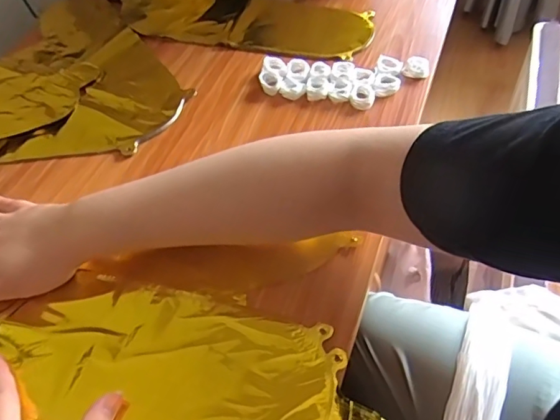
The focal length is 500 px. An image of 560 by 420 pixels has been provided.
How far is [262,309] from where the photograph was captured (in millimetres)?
403

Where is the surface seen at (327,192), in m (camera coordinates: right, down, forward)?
(0.036, -0.013, 0.373)

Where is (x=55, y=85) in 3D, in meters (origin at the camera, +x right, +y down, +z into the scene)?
(-0.273, -0.152, 0.602)

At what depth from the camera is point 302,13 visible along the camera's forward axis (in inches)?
26.21

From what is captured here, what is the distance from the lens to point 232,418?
0.350 meters

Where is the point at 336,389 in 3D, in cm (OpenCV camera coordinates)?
(4.1, 12.9, 35.7)

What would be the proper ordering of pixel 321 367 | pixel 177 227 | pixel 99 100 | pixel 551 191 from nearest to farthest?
1. pixel 551 191
2. pixel 321 367
3. pixel 177 227
4. pixel 99 100

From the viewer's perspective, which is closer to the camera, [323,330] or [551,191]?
[551,191]

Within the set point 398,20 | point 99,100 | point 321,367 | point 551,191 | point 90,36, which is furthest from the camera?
point 90,36

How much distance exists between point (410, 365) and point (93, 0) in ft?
2.625

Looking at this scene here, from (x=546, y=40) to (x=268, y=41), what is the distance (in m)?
0.820

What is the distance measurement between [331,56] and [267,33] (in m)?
0.099

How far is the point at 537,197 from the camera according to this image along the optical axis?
0.984ft

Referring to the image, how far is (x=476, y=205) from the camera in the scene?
31.8 cm

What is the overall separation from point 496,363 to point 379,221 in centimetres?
31.2

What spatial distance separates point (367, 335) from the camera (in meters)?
0.633

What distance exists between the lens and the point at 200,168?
38.2 centimetres

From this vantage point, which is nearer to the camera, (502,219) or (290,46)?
(502,219)

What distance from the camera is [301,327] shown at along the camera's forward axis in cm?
39.1

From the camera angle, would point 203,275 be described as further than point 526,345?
No

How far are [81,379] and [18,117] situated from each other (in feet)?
1.111

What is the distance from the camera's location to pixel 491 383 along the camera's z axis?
0.548 m
